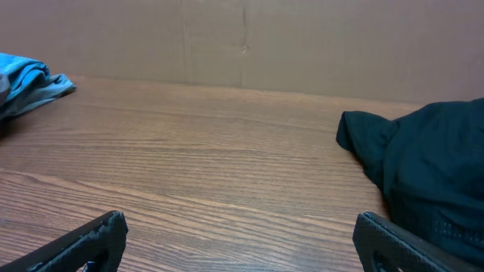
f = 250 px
The axial distance from the jaws to the black cloth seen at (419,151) is 8.1 in.
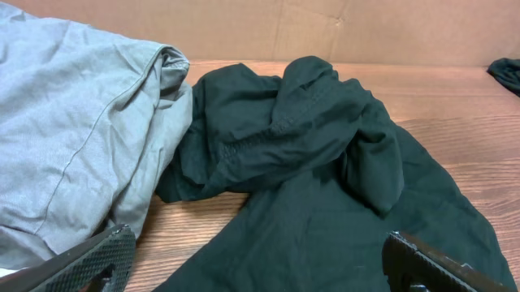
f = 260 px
The axial distance from the jaws to the black cloth seen at (293,140) is 6.8 in.
